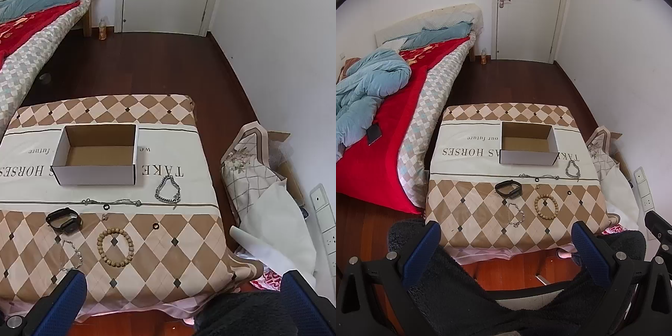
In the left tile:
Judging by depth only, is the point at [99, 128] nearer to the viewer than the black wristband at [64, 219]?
Nope.
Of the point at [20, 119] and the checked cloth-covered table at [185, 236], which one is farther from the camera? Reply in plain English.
Of the pair the checked cloth-covered table at [185, 236] and the point at [20, 119], the one farther out is the point at [20, 119].
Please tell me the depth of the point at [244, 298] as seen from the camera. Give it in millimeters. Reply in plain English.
The depth of the point at [244, 298] is 360 mm.
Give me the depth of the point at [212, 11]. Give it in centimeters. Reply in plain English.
The depth of the point at [212, 11] is 192.7 cm.
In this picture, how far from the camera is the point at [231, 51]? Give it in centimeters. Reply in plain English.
The camera sees the point at [231, 51] at a depth of 165.2 cm.
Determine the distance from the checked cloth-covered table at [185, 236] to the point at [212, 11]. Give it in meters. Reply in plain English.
The distance of the checked cloth-covered table at [185, 236] from the point at [212, 11] is about 2.316 m.
